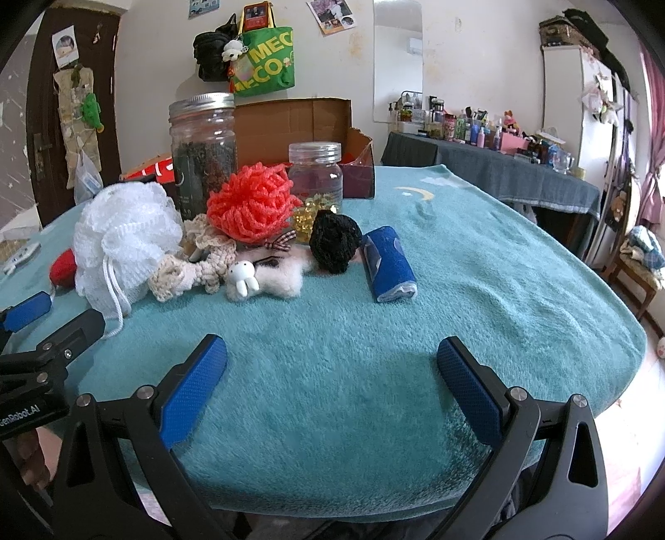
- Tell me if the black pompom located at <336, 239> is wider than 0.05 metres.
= no
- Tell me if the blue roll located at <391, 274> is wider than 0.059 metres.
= no
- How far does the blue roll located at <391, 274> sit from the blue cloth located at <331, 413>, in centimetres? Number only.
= 8.6
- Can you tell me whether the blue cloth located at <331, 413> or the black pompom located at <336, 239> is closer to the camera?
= blue cloth
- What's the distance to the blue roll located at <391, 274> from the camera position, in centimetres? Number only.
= 14.7
